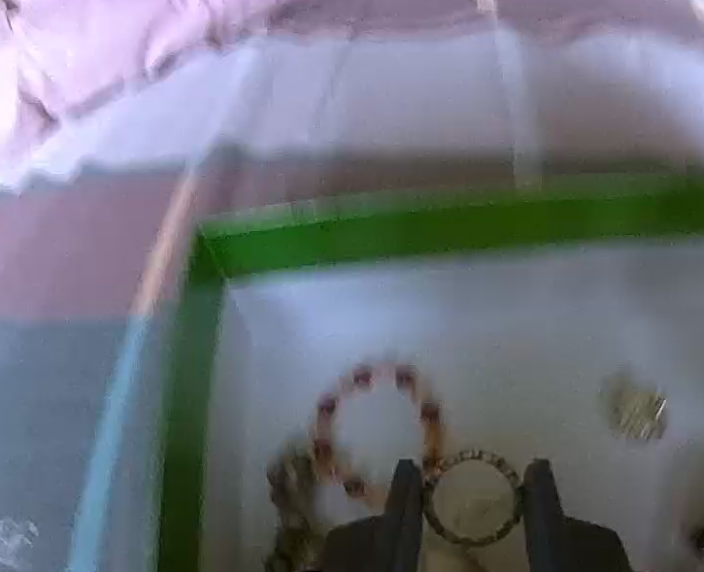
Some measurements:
1. Looking at this photo, what's the depth of the spot at pixel (96, 202) (cm)? Answer in JSON.
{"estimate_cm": 36.0}
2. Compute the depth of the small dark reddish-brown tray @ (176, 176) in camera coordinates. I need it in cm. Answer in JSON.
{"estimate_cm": null}
3. Where in the image do you see a green-rimmed tray, and how far from the camera (in cm)? Answer in JSON.
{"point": [509, 219], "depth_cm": 21.6}
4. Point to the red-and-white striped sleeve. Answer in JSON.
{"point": null}
5. what depth is the spot at pixel (24, 300) at
I need it in cm. Answer in JSON.
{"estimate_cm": 31.8}
